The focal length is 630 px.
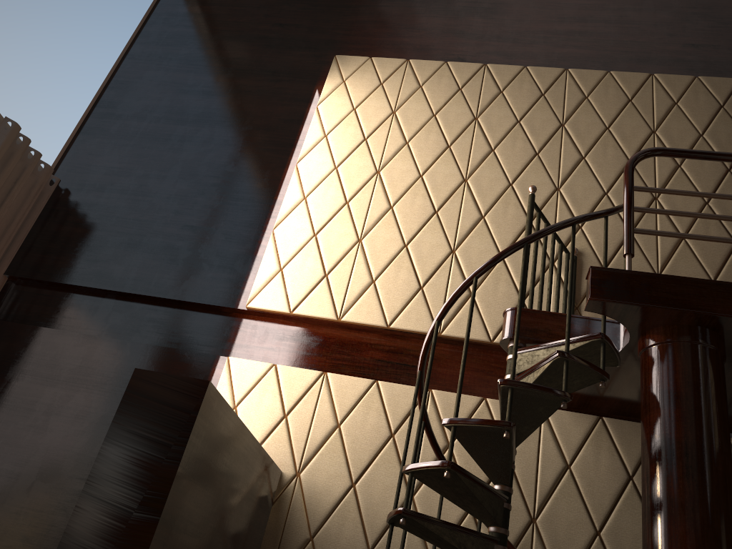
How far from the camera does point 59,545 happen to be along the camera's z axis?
2058 mm

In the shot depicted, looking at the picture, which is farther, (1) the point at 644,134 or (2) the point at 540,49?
(2) the point at 540,49

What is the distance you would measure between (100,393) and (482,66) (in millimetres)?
3553

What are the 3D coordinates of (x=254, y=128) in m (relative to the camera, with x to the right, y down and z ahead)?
(-0.85, -1.10, 4.79)

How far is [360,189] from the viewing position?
14.2 ft

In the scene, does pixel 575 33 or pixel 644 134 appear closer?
pixel 644 134

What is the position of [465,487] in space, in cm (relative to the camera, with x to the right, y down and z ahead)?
(38, 82, 243)

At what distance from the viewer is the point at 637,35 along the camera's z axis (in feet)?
16.1

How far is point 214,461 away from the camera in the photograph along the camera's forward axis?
245cm

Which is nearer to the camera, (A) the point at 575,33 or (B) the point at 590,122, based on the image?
(B) the point at 590,122

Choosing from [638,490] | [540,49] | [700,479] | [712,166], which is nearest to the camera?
[700,479]

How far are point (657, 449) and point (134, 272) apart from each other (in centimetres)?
325

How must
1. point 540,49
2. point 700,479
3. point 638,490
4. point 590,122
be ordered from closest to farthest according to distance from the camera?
point 700,479 < point 638,490 < point 590,122 < point 540,49

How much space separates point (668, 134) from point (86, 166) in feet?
13.7

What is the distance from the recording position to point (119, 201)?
453 cm

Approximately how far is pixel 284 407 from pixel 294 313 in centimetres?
60

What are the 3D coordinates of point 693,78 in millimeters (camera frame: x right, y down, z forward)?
(2360, -1408, 4565)

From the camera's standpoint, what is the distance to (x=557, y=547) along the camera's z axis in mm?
3010

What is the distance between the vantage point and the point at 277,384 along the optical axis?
3612mm

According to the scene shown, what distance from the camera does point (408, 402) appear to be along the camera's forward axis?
3472 millimetres

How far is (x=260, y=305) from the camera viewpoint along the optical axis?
390 centimetres

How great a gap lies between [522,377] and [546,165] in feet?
6.58

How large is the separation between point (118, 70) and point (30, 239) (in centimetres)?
175
